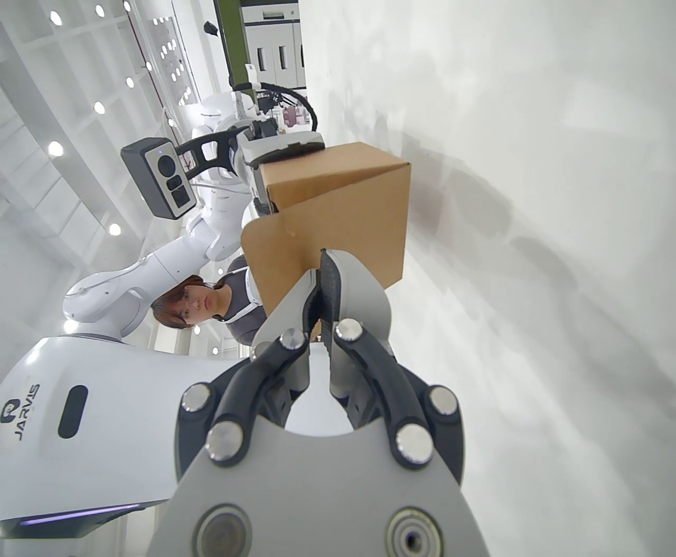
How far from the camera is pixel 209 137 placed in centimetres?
26.2

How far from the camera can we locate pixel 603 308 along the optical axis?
7.9 cm

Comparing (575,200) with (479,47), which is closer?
(575,200)

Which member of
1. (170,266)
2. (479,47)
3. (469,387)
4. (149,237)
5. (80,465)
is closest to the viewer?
(479,47)

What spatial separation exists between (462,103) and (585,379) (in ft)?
0.449

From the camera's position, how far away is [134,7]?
177.32 inches

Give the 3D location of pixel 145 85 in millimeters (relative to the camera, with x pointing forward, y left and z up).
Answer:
(5425, 4324, 4139)

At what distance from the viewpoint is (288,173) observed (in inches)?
5.83

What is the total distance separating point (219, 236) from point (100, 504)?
0.463 meters

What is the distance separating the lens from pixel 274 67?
4.560 feet

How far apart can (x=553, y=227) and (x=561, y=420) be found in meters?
0.086

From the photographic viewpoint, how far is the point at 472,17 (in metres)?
0.105

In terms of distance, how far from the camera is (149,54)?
519.2cm

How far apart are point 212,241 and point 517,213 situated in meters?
0.563

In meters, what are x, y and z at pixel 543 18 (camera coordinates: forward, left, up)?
(0.076, -0.073, 0.085)

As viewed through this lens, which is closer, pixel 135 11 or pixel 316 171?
pixel 316 171

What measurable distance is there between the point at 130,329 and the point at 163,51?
759.1cm

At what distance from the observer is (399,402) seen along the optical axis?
63mm

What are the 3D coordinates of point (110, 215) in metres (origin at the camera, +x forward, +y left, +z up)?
(4.572, 4.251, 0.940)

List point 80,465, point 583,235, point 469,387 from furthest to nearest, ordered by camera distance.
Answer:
point 80,465
point 469,387
point 583,235

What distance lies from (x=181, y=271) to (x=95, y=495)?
395 millimetres

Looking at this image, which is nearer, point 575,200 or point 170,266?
point 575,200

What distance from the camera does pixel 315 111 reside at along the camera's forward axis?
478mm
